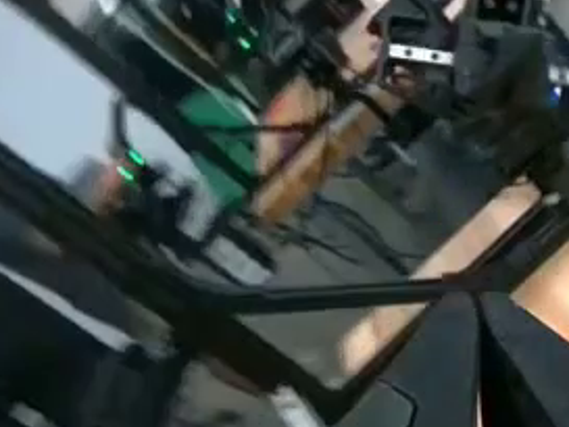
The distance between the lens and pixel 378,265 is 1867 mm.
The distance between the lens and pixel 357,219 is 1860 mm.
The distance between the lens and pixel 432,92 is 495 mm.
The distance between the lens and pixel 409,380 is 74 mm.
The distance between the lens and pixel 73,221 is 664 mm.
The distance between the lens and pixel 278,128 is 2043 mm.
